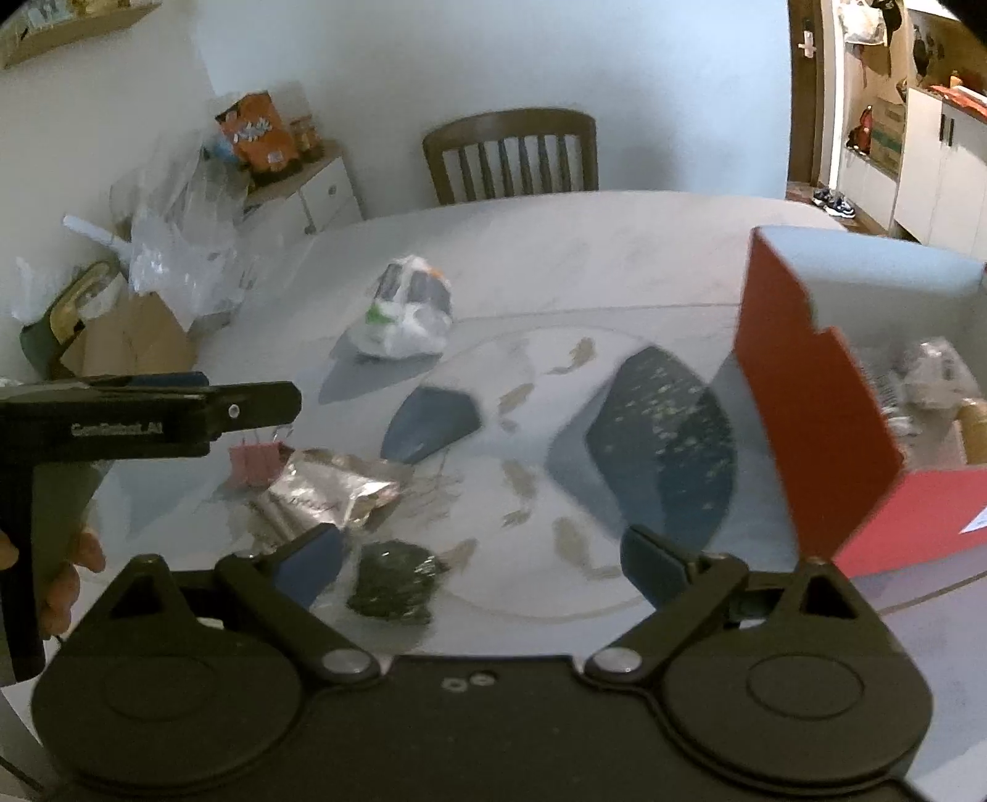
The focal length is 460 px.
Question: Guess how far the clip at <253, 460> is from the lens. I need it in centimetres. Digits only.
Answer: 32.0

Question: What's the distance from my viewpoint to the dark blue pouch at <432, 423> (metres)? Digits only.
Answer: 0.337

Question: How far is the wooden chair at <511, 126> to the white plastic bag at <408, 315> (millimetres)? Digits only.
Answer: 946

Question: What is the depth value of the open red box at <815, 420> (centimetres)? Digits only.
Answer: 20.0

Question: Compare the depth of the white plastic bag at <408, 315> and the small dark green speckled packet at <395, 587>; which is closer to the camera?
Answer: small dark green speckled packet

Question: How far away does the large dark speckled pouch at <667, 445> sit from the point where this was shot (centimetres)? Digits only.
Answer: 28.5

